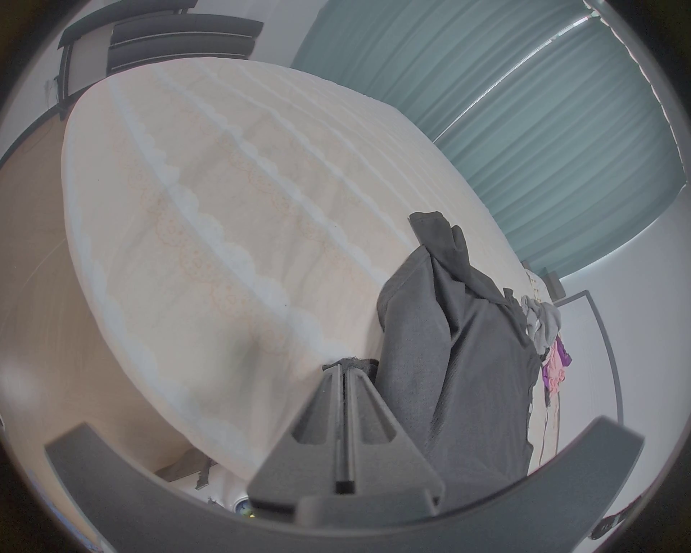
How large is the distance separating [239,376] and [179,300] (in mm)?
51

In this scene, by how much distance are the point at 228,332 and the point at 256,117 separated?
0.763 ft

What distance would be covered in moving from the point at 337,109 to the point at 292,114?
0.166 meters

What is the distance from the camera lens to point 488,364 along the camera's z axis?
7.41 inches

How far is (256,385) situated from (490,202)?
6.044ft

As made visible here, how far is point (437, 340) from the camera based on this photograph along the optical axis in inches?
5.16

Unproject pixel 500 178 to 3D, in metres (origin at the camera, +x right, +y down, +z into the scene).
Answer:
(1.225, -0.771, 1.099)

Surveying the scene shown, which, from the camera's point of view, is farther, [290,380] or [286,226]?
[286,226]

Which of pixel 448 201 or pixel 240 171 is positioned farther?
pixel 448 201

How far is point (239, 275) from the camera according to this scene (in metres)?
0.101

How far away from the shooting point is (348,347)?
119 mm

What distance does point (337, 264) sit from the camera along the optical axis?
14.3 cm

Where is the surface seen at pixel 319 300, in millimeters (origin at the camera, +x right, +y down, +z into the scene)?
(-17, 16, 123)

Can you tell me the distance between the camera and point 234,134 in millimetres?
137

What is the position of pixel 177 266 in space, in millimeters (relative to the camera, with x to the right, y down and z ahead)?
(-93, -6, 83)

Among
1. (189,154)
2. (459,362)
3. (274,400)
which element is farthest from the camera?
(459,362)

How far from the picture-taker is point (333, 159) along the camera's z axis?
0.206 meters

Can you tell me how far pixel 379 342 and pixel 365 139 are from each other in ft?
1.132

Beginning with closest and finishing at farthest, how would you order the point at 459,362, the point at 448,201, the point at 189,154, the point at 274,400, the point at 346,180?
the point at 274,400
the point at 189,154
the point at 459,362
the point at 346,180
the point at 448,201

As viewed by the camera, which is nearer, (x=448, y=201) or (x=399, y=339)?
(x=399, y=339)

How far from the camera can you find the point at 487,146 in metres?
1.018

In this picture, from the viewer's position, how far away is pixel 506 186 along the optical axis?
3.611 ft

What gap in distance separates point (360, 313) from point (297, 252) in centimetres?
6.3
